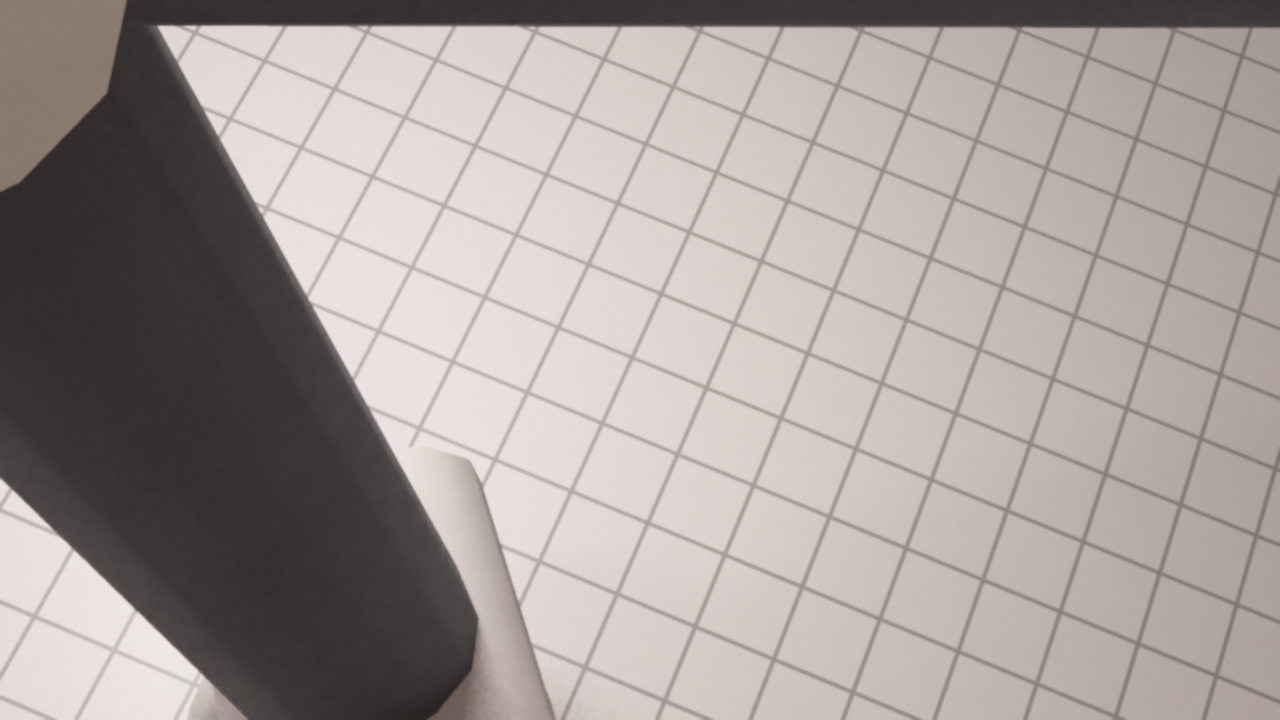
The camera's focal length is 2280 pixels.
| point <922, 468> or point <512, 611> in front | Point <512, 611> |
| point <505, 576> range from camera | 76.2 cm |
| distant one of point <216, 711>, point <121, 426> | Point <216, 711> |
| depth reading for point <541, 692> | 74.5 cm |
